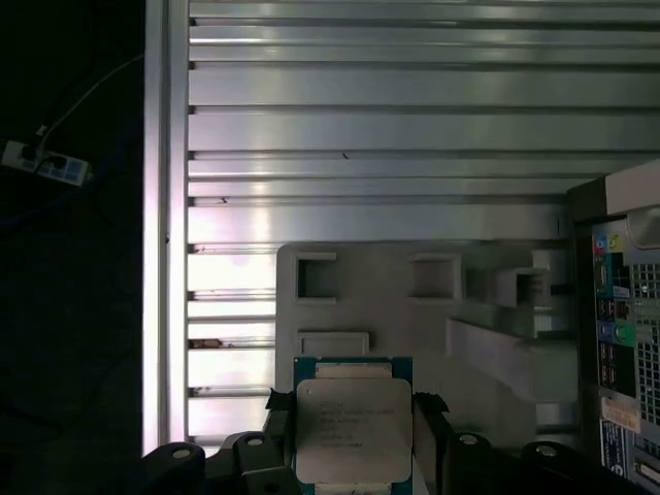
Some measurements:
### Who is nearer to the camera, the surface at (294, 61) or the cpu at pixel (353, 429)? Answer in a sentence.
The nearer one is the cpu at pixel (353, 429).

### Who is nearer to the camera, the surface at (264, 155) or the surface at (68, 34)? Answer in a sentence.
The nearer one is the surface at (264, 155).

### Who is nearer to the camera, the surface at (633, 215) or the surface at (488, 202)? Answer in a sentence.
The nearer one is the surface at (633, 215).

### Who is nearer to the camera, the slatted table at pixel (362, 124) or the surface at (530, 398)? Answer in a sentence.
The nearer one is the surface at (530, 398).

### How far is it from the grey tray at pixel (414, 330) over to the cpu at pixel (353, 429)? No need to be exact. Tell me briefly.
200 mm or so.

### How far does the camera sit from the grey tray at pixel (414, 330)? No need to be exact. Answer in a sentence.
That's 339 mm.

